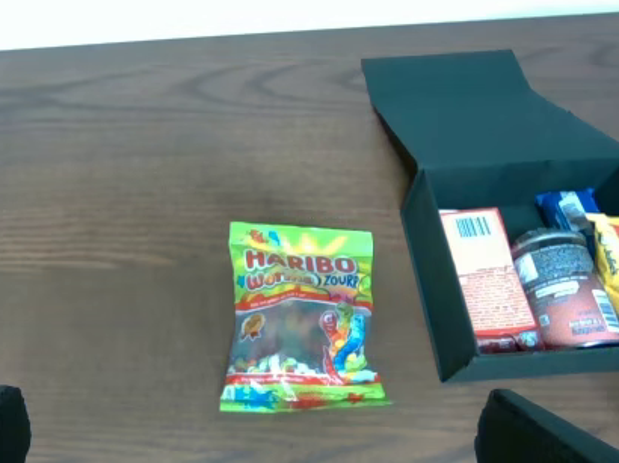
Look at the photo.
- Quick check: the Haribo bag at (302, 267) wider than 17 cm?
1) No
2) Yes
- 1
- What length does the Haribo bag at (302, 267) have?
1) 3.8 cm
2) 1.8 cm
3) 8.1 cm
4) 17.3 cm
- 4
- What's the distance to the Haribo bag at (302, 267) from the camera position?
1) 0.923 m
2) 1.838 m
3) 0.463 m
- 3
